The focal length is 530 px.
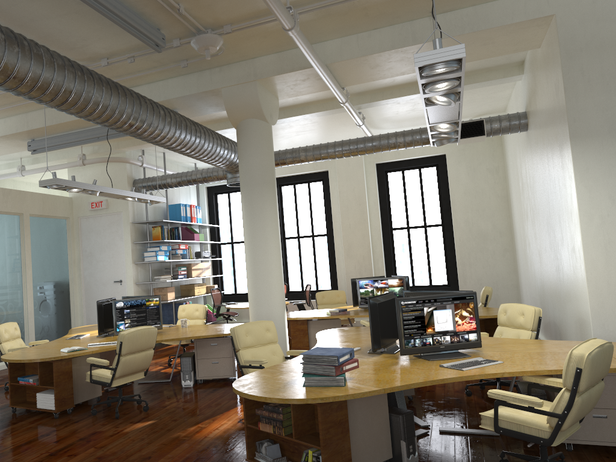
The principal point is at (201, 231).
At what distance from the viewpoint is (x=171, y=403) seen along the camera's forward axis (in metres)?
6.69

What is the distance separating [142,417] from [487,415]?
3702 mm

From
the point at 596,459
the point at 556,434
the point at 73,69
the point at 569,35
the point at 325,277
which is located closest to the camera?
the point at 556,434

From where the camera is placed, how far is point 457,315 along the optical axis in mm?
4815

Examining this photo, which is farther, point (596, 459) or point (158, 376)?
point (158, 376)

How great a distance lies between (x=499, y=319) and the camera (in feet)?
20.8

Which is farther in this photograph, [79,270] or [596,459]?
[79,270]

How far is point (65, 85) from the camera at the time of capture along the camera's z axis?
5000 millimetres

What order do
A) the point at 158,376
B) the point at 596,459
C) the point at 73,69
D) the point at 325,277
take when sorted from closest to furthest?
1. the point at 596,459
2. the point at 73,69
3. the point at 158,376
4. the point at 325,277

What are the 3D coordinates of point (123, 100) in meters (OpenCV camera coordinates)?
(-0.85, -1.43, 5.84)

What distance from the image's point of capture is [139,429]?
5.68 m

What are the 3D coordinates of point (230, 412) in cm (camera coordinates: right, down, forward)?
(33, 208, 612)

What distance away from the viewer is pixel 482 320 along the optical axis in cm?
803

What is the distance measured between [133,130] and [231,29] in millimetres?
1620

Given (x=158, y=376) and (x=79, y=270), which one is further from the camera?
(x=79, y=270)

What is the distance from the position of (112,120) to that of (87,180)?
21.7 feet

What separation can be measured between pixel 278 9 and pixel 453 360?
11.5ft

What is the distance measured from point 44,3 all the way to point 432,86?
3805 millimetres

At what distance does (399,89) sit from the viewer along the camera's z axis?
352 inches

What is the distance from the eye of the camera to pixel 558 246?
6.80m

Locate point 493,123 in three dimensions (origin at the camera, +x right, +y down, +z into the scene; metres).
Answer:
(4.61, -1.70, 8.42)

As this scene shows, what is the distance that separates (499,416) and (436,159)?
10114 mm

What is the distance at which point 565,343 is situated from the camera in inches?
197
